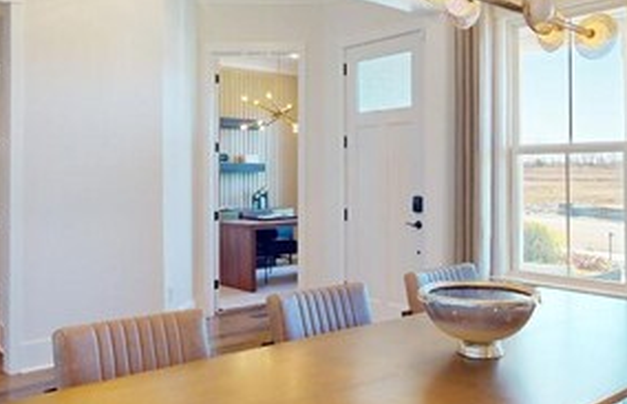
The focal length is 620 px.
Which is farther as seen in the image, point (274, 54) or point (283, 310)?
point (274, 54)

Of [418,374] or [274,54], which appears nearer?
[418,374]

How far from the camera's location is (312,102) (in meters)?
5.84

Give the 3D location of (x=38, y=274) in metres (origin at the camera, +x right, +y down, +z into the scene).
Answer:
(-1.77, 0.47, 4.87)

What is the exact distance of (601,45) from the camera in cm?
252

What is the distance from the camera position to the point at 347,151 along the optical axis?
18.1 ft

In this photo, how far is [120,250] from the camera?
5.14 m

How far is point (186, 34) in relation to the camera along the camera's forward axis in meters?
5.81

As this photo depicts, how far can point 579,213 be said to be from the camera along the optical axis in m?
3.86

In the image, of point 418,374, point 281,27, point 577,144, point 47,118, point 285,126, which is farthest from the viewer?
point 285,126

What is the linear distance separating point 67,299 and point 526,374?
13.0ft

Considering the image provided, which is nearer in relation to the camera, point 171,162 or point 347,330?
point 347,330

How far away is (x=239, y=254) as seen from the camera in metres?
7.64

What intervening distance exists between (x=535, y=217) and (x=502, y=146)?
21.9 inches

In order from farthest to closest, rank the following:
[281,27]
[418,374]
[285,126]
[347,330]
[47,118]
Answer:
[285,126] > [281,27] > [47,118] > [347,330] > [418,374]

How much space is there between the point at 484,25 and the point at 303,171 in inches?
92.2

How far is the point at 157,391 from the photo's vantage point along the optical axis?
178 cm

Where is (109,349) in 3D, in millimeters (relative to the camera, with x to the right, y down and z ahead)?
(-577, 437, 2124)

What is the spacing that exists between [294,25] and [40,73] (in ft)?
6.81

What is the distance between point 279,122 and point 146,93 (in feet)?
18.9

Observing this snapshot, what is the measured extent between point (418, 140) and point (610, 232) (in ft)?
5.67

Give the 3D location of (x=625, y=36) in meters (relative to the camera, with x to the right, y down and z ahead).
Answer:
(1.91, -1.02, 3.46)

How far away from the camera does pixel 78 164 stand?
499 centimetres
